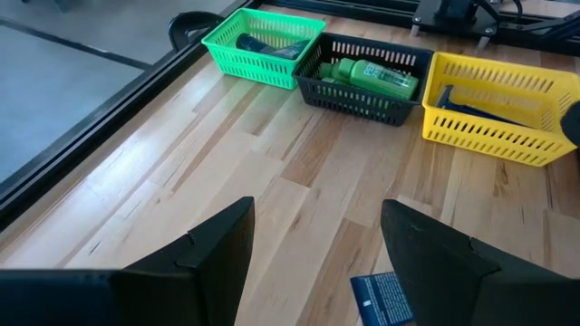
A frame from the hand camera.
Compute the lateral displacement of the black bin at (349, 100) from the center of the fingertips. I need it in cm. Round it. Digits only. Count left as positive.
-6
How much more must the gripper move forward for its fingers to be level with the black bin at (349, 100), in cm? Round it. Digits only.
27
